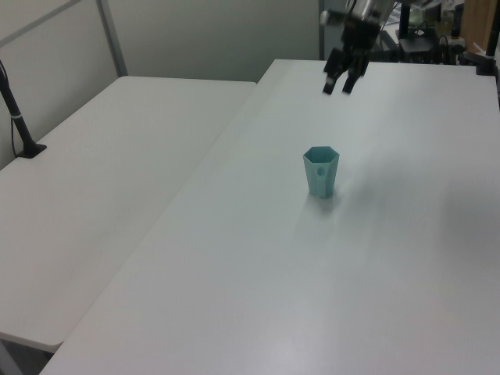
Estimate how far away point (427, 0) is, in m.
0.902
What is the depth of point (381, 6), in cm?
98.6
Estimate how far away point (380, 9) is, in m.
0.989
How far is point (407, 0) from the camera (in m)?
0.880
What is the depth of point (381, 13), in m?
0.994
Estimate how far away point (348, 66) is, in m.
1.052
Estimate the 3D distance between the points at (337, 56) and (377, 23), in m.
0.112
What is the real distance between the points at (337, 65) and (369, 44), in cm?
8.5
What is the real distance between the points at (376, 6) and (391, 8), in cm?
4.0
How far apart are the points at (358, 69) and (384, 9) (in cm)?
14.8
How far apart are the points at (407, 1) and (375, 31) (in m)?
0.138
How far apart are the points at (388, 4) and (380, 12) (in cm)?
2.3
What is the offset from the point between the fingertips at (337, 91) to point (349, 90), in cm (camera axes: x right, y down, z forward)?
3.3, -0.7, 2.7
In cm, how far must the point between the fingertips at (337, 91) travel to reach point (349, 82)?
4.7
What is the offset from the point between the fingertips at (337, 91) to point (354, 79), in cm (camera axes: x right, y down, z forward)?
4.1, -3.1, 1.4
